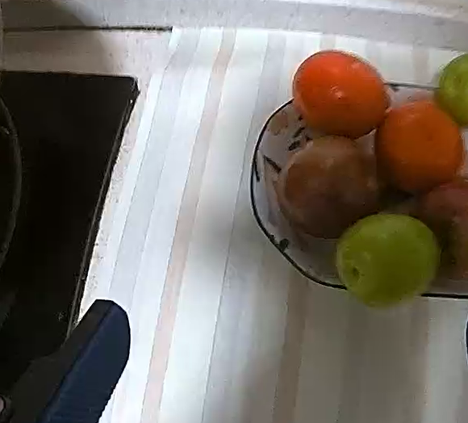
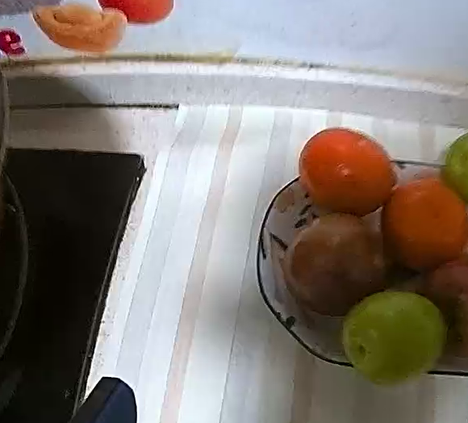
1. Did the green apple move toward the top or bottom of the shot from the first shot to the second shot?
Bottom
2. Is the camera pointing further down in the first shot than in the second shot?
Yes
